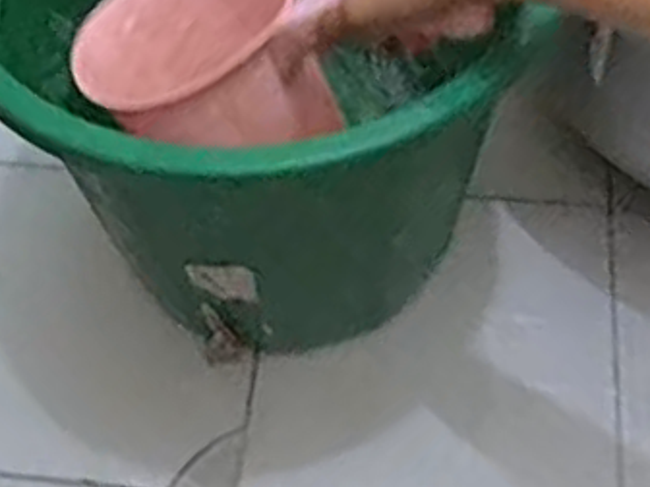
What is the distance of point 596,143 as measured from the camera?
2.590ft

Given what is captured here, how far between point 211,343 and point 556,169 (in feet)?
0.935

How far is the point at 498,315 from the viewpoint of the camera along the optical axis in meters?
0.809

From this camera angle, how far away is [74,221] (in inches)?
32.32

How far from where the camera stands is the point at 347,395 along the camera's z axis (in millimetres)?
783

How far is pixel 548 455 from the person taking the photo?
761 mm

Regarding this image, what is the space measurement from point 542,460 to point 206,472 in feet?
0.745

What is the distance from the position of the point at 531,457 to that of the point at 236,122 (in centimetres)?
31.9

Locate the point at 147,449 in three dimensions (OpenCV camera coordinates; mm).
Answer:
(-122, 141, 767)

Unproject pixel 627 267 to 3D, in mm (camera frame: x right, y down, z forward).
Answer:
(217, 17, 804)

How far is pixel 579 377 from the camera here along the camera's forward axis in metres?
0.785

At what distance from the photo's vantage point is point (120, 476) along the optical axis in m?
0.759

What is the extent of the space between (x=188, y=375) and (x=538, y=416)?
244mm

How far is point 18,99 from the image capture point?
20.39 inches

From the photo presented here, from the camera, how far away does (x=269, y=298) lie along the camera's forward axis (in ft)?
2.582

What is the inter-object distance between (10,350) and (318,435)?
0.753 ft

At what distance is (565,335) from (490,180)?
12.9 centimetres

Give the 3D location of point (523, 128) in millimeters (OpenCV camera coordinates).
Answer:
(149, -87, 830)
